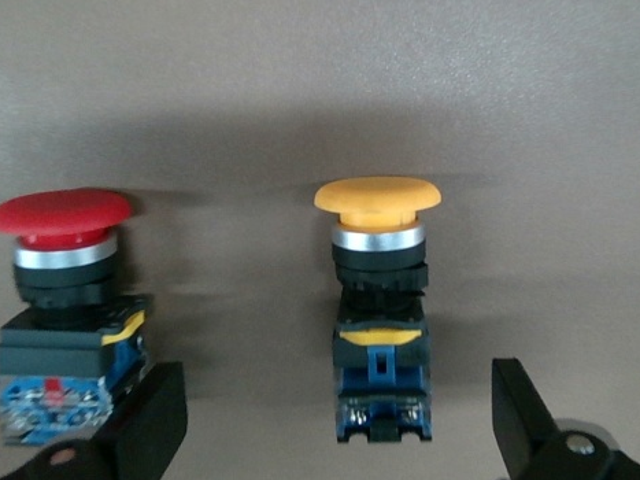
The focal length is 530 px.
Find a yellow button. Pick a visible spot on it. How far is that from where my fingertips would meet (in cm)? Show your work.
Where the fingertips would meet: at (338, 370), depth ≈ 16.4 cm
Yellow button: at (377, 306), depth ≈ 16.4 cm
Ahead = object depth − fingertip depth = 16.4 − 16.4 = 0.0 cm
Right of the fingertips ≈ 1.2 cm
Down from the fingertips ≈ -2.0 cm
Straight-line distance = √(ahead² + right² + down²) = √(0.0² + 1.2² + (-2.0)²) = 2.3 cm
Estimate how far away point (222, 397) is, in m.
0.192
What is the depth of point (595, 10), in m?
0.173
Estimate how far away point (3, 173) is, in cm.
18.0
